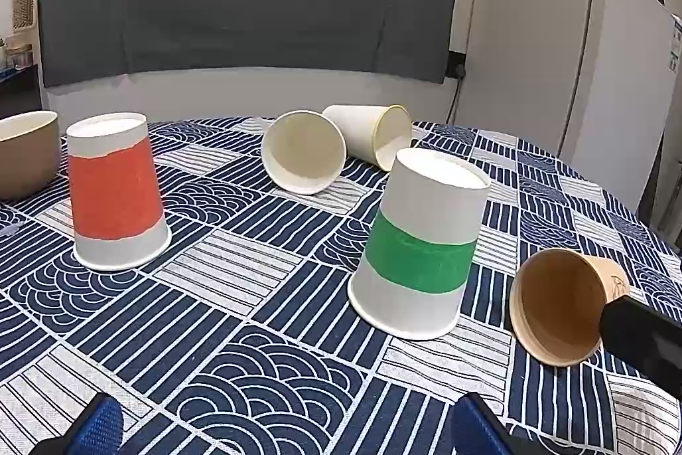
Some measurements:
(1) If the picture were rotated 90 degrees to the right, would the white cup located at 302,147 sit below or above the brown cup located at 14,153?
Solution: below
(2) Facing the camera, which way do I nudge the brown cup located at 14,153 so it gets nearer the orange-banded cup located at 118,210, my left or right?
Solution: left
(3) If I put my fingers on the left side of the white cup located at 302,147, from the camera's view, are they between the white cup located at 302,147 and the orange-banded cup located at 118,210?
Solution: yes
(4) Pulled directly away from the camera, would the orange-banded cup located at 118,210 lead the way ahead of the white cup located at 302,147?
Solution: no
